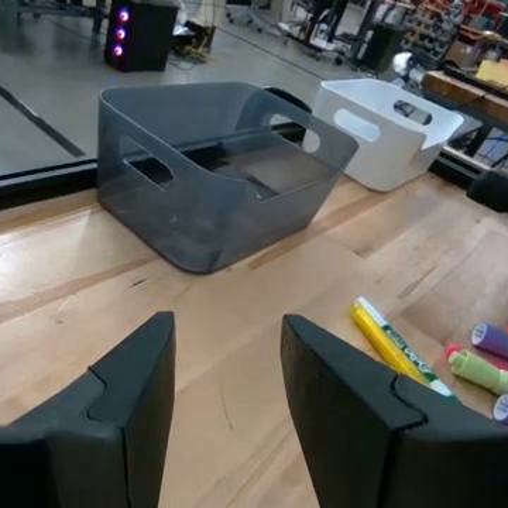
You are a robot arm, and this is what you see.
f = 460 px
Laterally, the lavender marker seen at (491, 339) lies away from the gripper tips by 0.209 m right.
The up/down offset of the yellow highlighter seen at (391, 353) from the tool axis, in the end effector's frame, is 0.108 m down.
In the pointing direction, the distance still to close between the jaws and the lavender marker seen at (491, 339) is 0.199 m.
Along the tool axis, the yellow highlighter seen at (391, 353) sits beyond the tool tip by 0.167 m.
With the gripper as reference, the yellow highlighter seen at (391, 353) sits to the right.
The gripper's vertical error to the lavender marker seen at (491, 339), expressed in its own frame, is 0.116 m down.
